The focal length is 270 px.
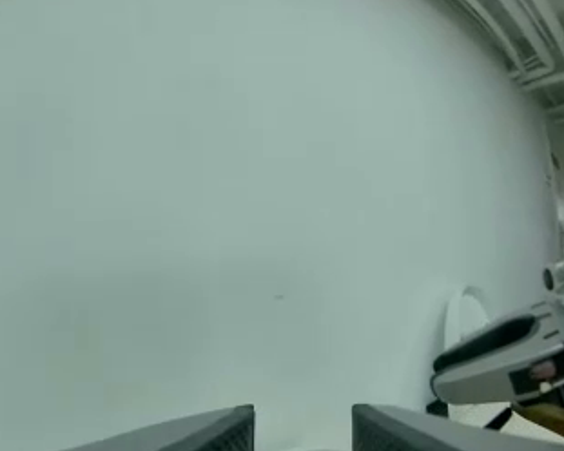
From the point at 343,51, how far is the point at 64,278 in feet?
3.214

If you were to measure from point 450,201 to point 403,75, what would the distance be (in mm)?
530

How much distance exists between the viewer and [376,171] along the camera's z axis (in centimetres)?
80.9

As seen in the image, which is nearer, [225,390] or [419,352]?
[225,390]

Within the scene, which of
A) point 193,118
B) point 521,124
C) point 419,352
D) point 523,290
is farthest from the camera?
point 521,124

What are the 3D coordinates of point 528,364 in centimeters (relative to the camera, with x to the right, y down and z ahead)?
(15.3, 8.2, 11.6)

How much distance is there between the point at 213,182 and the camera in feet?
1.949

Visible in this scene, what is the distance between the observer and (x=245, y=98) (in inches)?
25.89

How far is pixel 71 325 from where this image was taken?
16.89 inches

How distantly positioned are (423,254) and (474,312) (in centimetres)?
35.0

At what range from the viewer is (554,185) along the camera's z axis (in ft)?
6.243

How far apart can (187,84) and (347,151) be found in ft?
1.476

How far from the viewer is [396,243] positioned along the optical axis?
804mm

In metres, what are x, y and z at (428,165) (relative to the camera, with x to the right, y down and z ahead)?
(0.537, -0.236, 0.935)

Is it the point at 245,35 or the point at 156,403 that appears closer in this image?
the point at 156,403

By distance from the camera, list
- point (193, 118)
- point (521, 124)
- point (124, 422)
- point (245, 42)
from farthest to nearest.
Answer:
point (521, 124), point (245, 42), point (193, 118), point (124, 422)

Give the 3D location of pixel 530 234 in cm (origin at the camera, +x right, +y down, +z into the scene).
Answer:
(164.0, 0.2, 141.3)

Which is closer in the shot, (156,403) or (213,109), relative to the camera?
(156,403)

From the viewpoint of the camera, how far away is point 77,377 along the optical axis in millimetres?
412

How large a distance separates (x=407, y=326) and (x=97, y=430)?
87.9 cm

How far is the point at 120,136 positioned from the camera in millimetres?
525

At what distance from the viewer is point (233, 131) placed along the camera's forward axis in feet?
2.071

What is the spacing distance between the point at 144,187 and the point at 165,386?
407 mm
